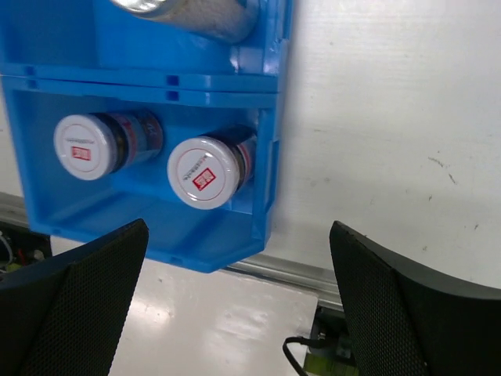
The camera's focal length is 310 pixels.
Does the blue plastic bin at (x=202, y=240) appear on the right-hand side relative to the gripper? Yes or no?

No

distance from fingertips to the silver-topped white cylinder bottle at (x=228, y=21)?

17.7 cm

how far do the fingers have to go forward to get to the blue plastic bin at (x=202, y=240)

7.1 cm

